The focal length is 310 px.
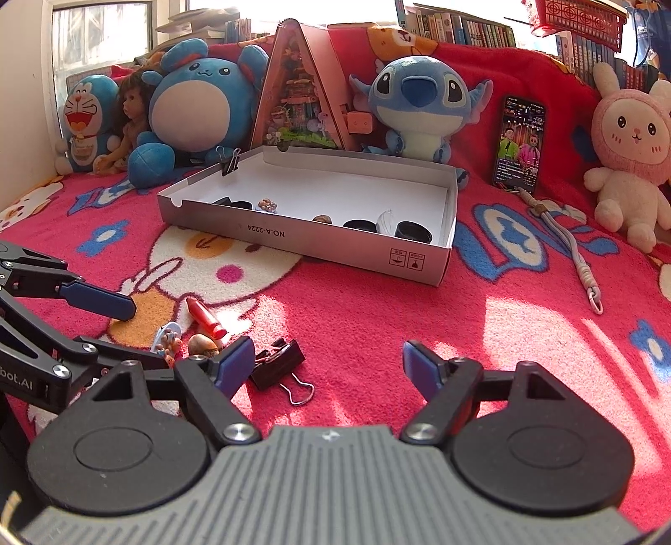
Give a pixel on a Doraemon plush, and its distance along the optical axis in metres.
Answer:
[85,122], 0.482 metres

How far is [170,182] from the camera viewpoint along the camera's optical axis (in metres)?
0.432

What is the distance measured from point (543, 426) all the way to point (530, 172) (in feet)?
1.601

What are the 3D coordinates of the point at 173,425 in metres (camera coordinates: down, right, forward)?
(0.033, -0.033, 0.053)

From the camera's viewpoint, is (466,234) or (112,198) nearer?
(466,234)

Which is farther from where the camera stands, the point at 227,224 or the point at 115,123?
the point at 115,123

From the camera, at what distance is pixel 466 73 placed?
406 mm

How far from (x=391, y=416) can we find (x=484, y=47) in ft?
1.857

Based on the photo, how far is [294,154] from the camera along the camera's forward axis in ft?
1.507

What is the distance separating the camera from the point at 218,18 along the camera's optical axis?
480mm

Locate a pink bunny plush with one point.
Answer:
(629,142)

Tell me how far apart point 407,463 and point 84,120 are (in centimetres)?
80.0

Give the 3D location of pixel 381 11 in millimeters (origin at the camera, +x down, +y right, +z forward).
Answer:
(-593, 115, 540)

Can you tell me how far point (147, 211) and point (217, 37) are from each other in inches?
16.67

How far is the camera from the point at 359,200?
35.8cm

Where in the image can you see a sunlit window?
[105, 33]

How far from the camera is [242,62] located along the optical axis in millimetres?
434

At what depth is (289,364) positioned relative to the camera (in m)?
0.169

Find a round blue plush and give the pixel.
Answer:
(196, 105)

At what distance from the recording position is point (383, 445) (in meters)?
0.052

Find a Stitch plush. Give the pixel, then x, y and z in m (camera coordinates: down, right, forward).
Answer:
(419,105), at (-0.212, 0.115, 0.359)

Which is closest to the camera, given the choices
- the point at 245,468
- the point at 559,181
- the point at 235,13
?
the point at 245,468

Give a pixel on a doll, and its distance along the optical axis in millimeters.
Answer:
[132, 119], 503 millimeters
